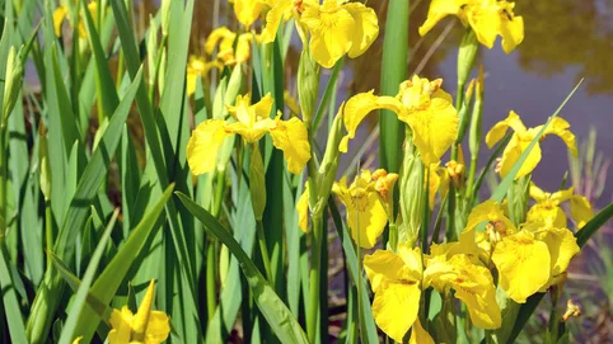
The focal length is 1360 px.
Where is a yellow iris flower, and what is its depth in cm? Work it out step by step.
Location: (522, 250)
Edge pixels: (468, 221), (564, 274)
Apparent span = sqrt((564 - 468)**2 + (274 - 221)**2) = 110 px
True span ~ 8.5 cm
Distance from the camera = focal length * true span / apparent span = 1360 * 8.5 / 110 = 105.1 cm
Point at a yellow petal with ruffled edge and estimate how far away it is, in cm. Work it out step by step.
Location: (433, 127)
Edge pixels: (427, 164), (439, 90)
Apparent span = sqrt((439 - 427)**2 + (164 - 90)**2) = 75 px
True span ~ 5.7 cm
Distance from the camera = focal length * true span / apparent span = 1360 * 5.7 / 75 = 103.4 cm
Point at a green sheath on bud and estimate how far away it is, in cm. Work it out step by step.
Location: (411, 194)
Edge pixels: (410, 137), (410, 245)
Apparent span = 245 - 137 = 108 px
True span ~ 8.5 cm
Distance from the camera = focal length * true span / apparent span = 1360 * 8.5 / 108 = 107.0 cm
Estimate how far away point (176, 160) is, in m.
1.29
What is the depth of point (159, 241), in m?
1.30
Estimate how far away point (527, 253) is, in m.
1.05
